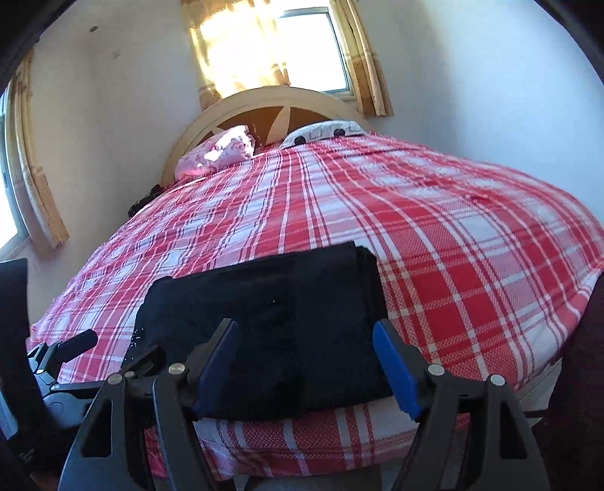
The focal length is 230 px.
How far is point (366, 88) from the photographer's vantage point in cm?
140.2

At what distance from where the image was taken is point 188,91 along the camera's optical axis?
4.480ft

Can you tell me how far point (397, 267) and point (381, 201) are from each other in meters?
0.155

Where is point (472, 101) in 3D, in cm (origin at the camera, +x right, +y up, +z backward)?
(118.0, 111.5, -100.0)

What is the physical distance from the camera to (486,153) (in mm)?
1103

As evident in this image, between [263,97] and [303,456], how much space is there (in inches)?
76.10

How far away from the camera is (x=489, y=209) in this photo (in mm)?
234

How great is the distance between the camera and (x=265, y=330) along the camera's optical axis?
0.167 metres

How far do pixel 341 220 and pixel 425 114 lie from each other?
2020 millimetres

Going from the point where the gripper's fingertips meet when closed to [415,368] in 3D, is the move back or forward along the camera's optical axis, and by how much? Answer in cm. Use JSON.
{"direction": "back", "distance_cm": 5.6}

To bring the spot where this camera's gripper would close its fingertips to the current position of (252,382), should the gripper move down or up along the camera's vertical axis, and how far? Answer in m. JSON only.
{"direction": "down", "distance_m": 0.048}

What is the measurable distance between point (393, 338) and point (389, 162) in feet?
2.206

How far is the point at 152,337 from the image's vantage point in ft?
0.622

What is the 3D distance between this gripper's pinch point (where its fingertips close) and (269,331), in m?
0.047

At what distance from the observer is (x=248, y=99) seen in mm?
1432

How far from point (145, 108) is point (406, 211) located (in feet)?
7.407

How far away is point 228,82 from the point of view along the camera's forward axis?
4.481 feet

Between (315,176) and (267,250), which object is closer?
(267,250)

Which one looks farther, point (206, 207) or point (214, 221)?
point (206, 207)

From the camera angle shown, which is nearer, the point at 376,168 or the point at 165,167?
the point at 376,168

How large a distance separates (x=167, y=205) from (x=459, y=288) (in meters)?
1.056

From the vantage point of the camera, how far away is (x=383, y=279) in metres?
0.208

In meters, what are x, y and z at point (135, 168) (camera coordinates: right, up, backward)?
(-1.559, 0.852, -1.610)

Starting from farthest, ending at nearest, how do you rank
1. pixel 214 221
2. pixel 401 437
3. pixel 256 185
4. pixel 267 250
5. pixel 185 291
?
1. pixel 256 185
2. pixel 214 221
3. pixel 267 250
4. pixel 185 291
5. pixel 401 437

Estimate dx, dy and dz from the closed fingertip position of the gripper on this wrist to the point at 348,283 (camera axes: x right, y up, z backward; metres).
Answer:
(0.032, 0.020, -0.038)

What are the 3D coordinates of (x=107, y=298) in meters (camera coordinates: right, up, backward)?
(-0.388, -0.074, -0.332)

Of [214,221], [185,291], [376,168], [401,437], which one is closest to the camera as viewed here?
[401,437]
